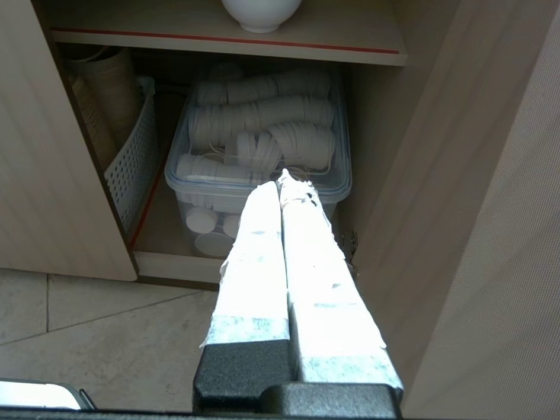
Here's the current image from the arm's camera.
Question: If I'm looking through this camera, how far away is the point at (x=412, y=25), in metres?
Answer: 0.478 m

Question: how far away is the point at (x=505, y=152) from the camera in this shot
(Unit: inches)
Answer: 11.5 in

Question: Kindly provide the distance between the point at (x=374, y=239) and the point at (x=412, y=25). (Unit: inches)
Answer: 11.2 in

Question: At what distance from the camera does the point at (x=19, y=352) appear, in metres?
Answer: 0.688 m

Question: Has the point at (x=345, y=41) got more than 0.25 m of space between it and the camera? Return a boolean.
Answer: True

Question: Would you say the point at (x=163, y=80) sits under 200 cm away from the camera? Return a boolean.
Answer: True

